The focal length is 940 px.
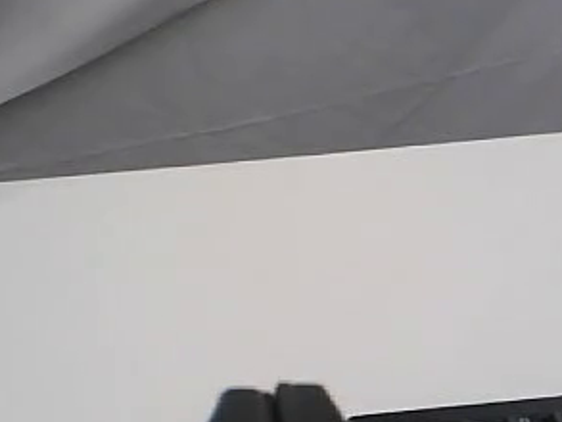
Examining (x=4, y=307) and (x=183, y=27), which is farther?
(x=183, y=27)

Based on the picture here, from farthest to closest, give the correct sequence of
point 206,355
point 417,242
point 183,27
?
point 183,27 → point 417,242 → point 206,355

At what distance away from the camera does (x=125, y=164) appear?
40.62 inches

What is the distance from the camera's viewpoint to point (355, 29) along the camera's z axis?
3.324 feet

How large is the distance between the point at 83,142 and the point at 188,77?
5.27 inches

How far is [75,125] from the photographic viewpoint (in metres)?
1.001

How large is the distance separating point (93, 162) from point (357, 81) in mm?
303

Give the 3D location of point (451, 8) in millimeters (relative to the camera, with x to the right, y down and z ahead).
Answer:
(183, -217, 1026)

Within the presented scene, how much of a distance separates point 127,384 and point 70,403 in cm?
2.8

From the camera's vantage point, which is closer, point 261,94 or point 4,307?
point 4,307

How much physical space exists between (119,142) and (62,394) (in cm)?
60.5

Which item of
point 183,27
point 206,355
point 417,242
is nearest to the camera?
point 206,355

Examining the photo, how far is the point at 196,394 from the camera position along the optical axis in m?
0.439

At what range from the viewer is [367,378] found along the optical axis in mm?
444

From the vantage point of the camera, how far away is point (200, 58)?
99.3 cm

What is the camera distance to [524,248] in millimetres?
536

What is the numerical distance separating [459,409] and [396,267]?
14.9cm

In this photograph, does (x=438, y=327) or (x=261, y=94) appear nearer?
(x=438, y=327)

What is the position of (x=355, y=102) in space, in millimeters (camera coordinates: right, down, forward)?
(83, -120, 1054)

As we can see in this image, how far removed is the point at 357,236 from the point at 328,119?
51.6 centimetres

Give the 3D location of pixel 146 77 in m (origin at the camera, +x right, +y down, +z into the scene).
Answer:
(-0.141, -0.139, 0.991)

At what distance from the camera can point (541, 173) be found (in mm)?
613

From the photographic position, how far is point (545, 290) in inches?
19.73
